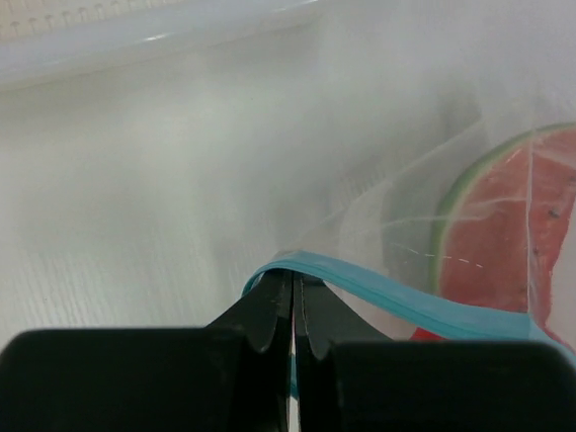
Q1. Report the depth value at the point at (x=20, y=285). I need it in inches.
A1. 9.0

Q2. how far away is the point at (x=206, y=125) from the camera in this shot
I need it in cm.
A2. 23.7

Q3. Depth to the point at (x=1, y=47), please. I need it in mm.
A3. 224

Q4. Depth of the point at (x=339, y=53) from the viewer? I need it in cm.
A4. 24.4

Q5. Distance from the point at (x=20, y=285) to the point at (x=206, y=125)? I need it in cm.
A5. 14.2

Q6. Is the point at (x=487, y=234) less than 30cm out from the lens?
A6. Yes

